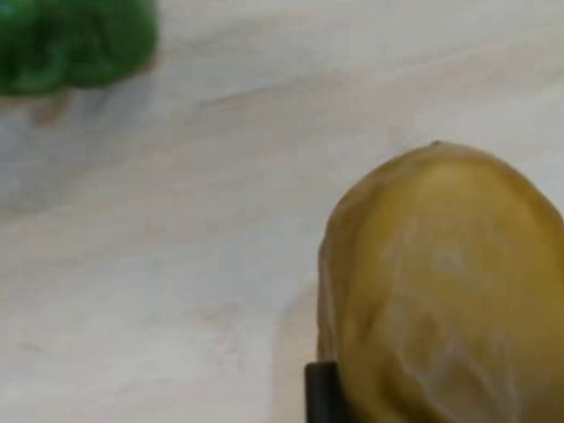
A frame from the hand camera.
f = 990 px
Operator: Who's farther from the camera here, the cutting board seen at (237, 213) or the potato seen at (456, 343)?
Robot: The cutting board
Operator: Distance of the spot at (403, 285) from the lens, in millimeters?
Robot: 163 millimeters
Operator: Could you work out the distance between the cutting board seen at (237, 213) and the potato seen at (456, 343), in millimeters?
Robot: 194 millimeters
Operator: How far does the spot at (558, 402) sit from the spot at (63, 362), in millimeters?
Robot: 215 millimeters
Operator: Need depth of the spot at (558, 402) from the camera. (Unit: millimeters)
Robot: 159 millimeters
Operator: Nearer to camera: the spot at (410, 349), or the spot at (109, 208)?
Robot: The spot at (410, 349)
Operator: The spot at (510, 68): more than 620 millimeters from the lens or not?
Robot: No
